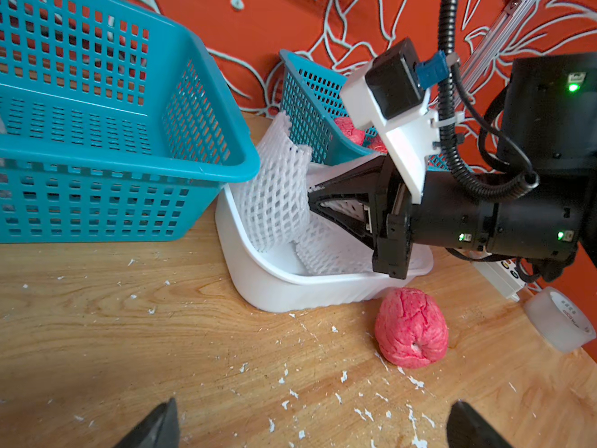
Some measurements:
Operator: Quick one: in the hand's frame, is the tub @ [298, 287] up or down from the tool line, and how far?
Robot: Down: 5.2 centimeters.
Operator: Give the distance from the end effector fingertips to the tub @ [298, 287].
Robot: 15.2 centimeters.
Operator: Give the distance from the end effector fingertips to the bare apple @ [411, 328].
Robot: 20.4 centimeters.
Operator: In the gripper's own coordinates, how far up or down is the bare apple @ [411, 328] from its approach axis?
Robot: Down: 10.1 centimeters.
